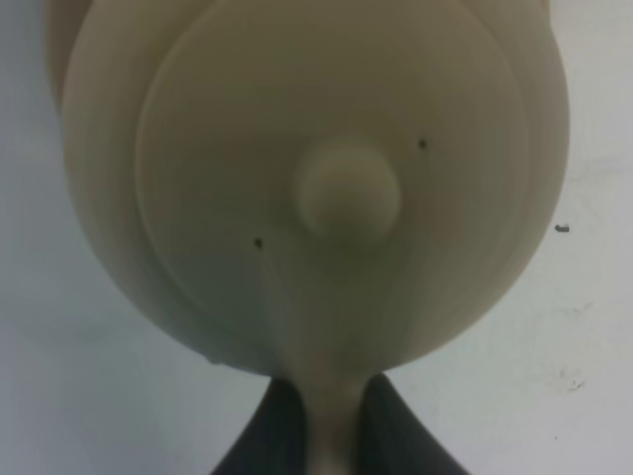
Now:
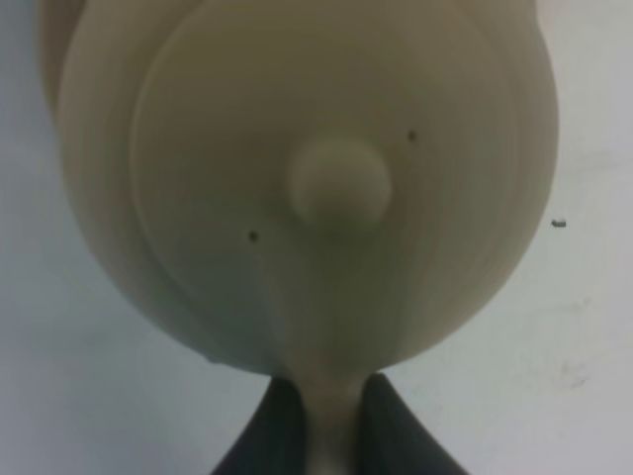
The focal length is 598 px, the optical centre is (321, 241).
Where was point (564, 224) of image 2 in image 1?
[567, 229]
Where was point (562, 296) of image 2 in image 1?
[563, 300]
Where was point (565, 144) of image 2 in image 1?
[572, 150]
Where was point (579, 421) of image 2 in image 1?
[574, 424]
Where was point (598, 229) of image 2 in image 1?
[602, 235]
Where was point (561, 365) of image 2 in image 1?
[559, 369]
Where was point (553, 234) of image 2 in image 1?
[557, 239]
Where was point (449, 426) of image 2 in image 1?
[446, 426]
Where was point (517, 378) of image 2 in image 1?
[515, 380]
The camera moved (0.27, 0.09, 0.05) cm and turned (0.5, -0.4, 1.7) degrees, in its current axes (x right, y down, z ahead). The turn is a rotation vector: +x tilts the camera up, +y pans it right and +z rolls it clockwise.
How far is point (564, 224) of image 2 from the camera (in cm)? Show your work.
Match in image 1: (567, 229)
Lens distortion: small
Corrected for the turn = (567, 229) rotated by (-0.5, 0.4, -1.7) degrees = (571, 227)
Parallax in x = 571 - 564 = 7 px, too small to triangulate
Estimated depth ≈ 17.4 cm
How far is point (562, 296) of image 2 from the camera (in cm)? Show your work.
Match in image 1: (563, 300)
Lens distortion: small
Corrected for the turn = (563, 300) rotated by (-0.5, 0.4, -1.7) degrees = (570, 298)
Parallax in x = 570 - 562 = 8 px, too small to triangulate
Estimated depth ≈ 18.6 cm
